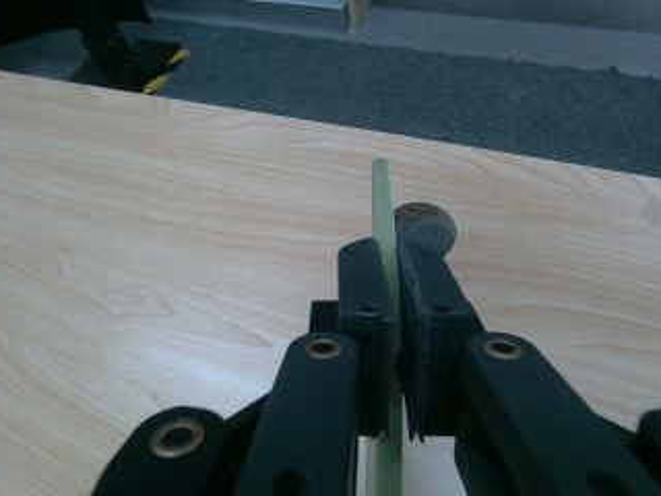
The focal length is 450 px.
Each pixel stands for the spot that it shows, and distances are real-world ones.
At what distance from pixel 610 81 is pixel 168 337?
1.298 m

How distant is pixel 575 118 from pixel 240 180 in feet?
3.445

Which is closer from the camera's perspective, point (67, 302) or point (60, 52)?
point (67, 302)

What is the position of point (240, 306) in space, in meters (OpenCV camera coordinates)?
(-0.057, 0.038, 0.290)

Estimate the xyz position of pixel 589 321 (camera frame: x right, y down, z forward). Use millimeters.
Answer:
(147, 42, 248)

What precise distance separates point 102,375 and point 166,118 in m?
0.230

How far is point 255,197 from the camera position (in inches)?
13.28

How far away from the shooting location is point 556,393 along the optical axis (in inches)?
2.33

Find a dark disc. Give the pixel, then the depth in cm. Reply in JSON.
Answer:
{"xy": [424, 220], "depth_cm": 32.0}

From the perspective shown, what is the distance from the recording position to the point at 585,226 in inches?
11.05

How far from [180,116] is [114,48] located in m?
1.276

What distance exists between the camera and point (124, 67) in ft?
4.869

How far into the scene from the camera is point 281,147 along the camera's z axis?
1.187ft

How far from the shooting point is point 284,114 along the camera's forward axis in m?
1.277

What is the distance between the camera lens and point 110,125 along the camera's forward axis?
41.2cm

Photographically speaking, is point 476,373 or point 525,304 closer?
point 476,373

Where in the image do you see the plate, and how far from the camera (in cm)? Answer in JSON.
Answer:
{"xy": [381, 220], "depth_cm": 12.4}

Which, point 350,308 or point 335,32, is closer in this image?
point 350,308

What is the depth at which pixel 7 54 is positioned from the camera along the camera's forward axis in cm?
159.8
